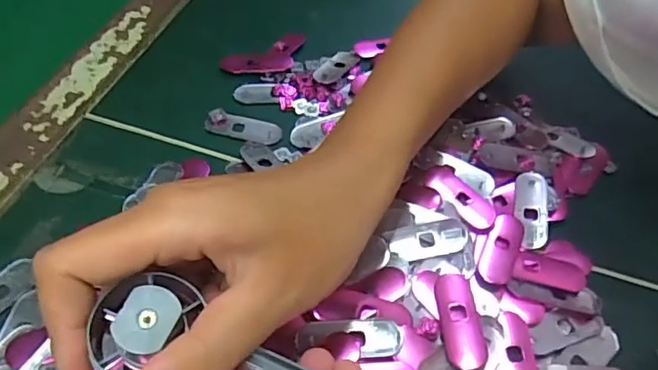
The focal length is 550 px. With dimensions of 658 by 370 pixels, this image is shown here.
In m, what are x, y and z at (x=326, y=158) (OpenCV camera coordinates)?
(-0.001, -0.011, 0.231)

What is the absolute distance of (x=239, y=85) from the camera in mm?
381

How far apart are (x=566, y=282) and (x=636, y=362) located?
0.166 ft

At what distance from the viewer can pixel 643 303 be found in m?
0.302

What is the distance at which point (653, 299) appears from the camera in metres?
0.303

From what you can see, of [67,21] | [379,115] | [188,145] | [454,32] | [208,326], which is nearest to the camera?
[208,326]

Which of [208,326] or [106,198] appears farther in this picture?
[106,198]

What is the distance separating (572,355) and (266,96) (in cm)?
24.2

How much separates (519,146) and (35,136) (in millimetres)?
305

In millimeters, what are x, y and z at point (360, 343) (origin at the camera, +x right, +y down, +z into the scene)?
(15, 75, 260)

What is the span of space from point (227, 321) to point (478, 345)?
13.6 centimetres

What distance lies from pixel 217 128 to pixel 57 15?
0.516 meters

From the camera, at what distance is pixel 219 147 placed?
0.349 m

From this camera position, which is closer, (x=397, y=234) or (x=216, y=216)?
(x=216, y=216)

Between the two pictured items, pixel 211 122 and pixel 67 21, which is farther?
pixel 67 21

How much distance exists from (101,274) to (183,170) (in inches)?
6.44

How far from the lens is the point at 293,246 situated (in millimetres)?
195

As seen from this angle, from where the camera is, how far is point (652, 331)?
0.290 metres

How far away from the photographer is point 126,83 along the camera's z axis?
0.378 m

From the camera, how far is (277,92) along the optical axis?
14.99 inches

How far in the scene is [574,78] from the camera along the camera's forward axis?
404mm

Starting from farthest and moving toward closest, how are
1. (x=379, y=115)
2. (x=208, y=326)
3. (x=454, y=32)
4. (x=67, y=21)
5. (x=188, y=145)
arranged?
(x=67, y=21) > (x=188, y=145) > (x=454, y=32) > (x=379, y=115) > (x=208, y=326)

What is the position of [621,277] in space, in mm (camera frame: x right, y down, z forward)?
(165, 52, 311)
